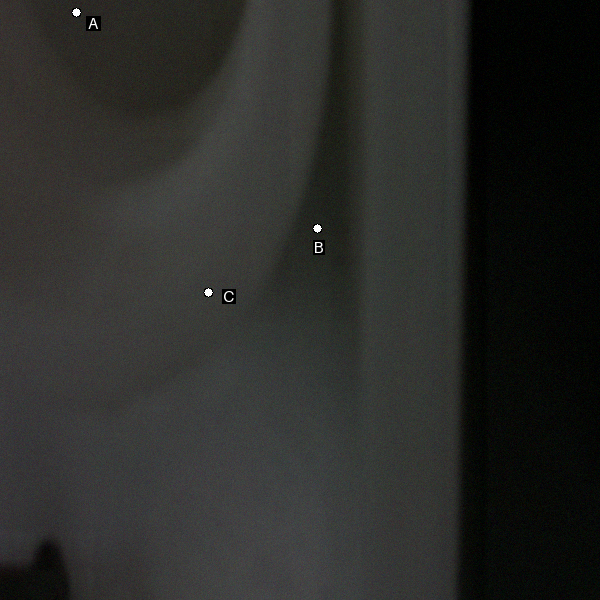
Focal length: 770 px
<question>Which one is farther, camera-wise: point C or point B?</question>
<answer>Point B lies farther out.</answer>
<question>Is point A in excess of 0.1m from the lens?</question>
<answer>no</answer>
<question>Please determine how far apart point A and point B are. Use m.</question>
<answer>Somewhere around 0.028m.</answer>
